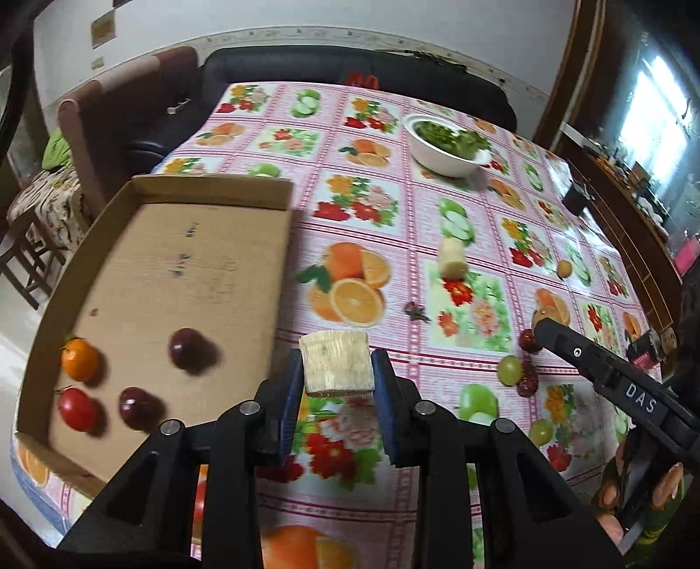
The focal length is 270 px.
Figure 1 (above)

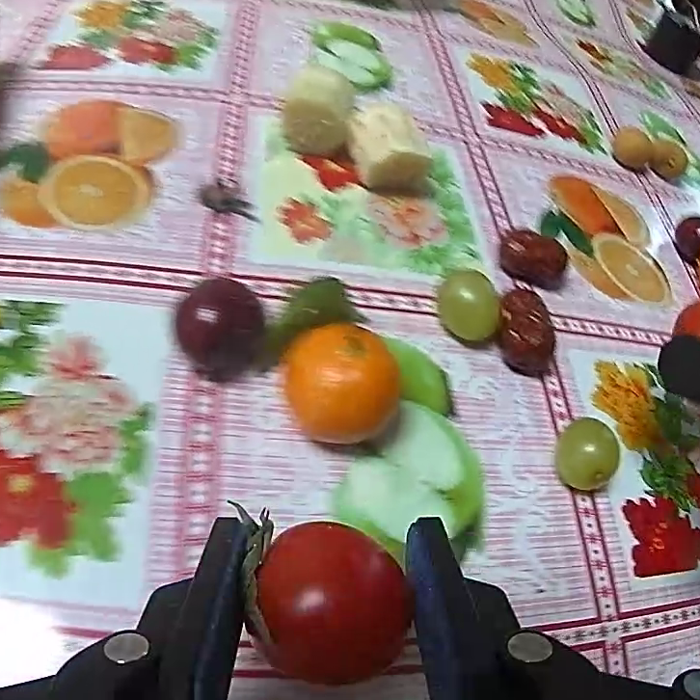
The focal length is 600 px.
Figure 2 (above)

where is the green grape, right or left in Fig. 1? right
